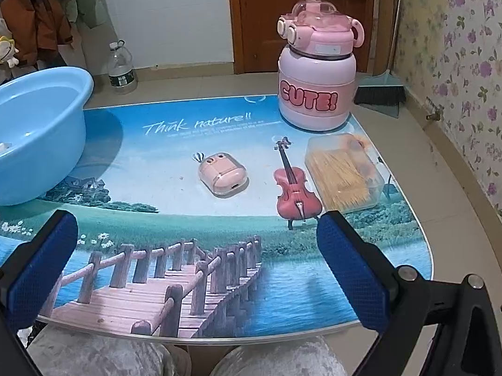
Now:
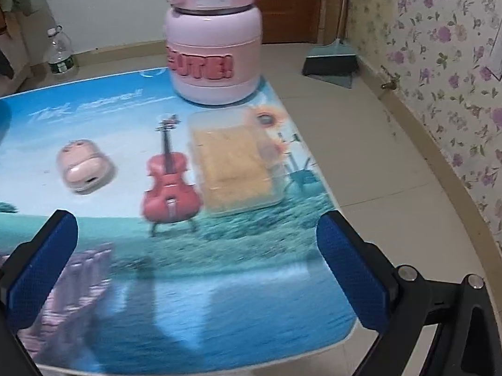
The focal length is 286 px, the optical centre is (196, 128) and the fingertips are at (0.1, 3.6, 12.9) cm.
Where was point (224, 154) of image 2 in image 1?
[334, 170]
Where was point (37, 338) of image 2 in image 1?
[199, 316]
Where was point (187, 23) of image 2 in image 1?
[306, 64]
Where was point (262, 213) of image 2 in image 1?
[364, 213]
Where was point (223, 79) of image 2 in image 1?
[328, 111]
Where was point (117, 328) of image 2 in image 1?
[273, 299]
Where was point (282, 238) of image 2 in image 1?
[379, 231]
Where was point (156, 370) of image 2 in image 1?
[305, 327]
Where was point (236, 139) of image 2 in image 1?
[340, 159]
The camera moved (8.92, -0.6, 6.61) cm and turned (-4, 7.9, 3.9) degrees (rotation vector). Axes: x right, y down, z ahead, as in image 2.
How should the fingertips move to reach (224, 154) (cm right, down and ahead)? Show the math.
In image 1: (334, 170)
Lens distortion: too large to triangulate
Depth by eye ≈ 23.9 cm
Right of the camera = (x - centre x) * depth / focal length = (224 - 196) * 23.9 / 286 = 2.3 cm
Down from the camera = (y - centre y) * depth / focal length = (154 - 128) * 23.9 / 286 = 2.2 cm
Offset = (right, down, depth) - fingertips = (2.3, 2.2, 23.9) - (0.1, 3.6, 12.9) = (2.2, -1.4, 11.0) cm
Between the fingers? no
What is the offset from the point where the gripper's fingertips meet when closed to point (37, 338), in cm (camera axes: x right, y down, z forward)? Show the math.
In image 1: (199, 316)
Lens distortion: too large to triangulate
Depth by eye ≈ 12.6 cm
Right of the camera ≈ -10.4 cm
Down from the camera ≈ 13.7 cm
Offset = (right, down, depth) - fingertips = (-10.4, 13.7, 12.6) - (0.1, 3.6, 12.9) = (-10.5, 10.1, -0.3) cm
Between the fingers? no
